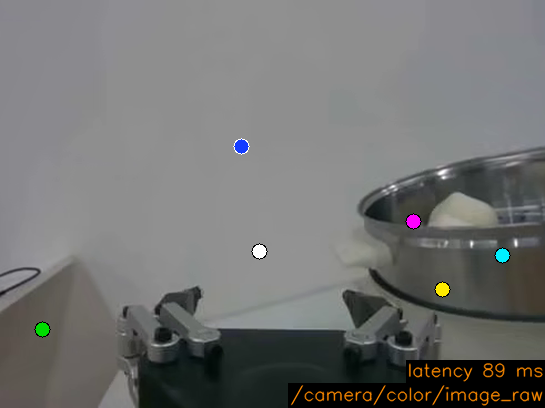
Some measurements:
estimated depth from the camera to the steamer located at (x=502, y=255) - 26 centimeters
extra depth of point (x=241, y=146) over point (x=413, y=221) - 20 centimeters
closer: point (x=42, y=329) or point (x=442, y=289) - Point (x=442, y=289)
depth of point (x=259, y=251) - 71 centimeters
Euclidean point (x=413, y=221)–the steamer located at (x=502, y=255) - 21 centimeters
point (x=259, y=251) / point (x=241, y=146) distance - 20 centimeters
